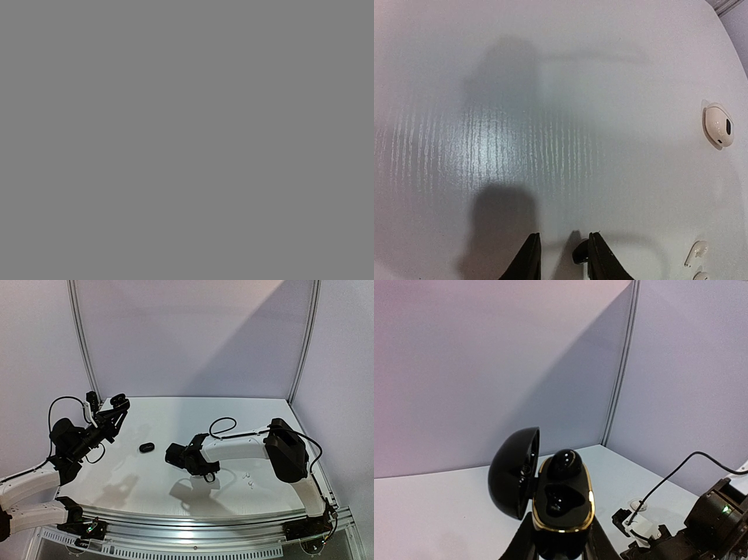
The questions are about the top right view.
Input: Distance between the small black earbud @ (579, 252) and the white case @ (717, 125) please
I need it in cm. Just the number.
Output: 19.2
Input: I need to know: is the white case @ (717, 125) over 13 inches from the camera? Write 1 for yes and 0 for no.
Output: 0
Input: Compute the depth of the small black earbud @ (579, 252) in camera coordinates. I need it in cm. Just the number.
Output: 10.8
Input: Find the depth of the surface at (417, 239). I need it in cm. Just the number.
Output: 8.3
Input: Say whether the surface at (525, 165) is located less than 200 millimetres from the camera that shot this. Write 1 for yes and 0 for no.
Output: 1
